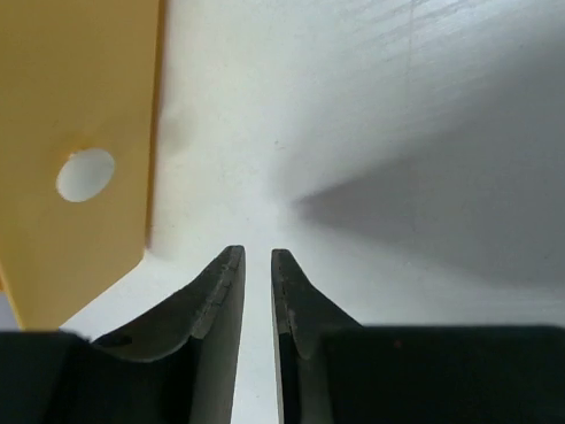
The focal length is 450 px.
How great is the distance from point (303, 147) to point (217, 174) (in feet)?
0.151

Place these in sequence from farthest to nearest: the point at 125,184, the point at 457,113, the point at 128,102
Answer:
the point at 125,184
the point at 128,102
the point at 457,113

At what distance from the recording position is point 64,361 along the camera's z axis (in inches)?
1.30

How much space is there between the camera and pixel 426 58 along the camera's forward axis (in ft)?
0.356

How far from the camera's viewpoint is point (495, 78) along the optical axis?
0.335ft

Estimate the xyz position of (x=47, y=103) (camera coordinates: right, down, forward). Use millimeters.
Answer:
(-69, -32, 129)

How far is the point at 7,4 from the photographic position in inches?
4.04

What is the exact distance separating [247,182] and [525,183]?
0.093 m

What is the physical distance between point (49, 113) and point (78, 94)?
11mm

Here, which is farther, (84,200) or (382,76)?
(84,200)

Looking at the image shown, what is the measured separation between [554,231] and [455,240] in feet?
0.084

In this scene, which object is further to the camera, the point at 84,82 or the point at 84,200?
the point at 84,200

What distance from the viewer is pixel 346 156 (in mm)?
137

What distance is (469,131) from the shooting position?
0.112 m

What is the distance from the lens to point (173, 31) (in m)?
0.151

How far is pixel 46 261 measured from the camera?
0.171 m

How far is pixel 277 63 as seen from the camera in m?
0.134

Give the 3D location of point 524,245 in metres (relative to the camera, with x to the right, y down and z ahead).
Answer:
(0.064, 0.009, 0.119)

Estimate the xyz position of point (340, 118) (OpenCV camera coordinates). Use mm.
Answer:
(17, -27, 131)

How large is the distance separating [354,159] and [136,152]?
91 millimetres

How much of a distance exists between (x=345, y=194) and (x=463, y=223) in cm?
3.7

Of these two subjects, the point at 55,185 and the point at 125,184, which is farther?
the point at 125,184

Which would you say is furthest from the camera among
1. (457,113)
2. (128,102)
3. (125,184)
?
(125,184)
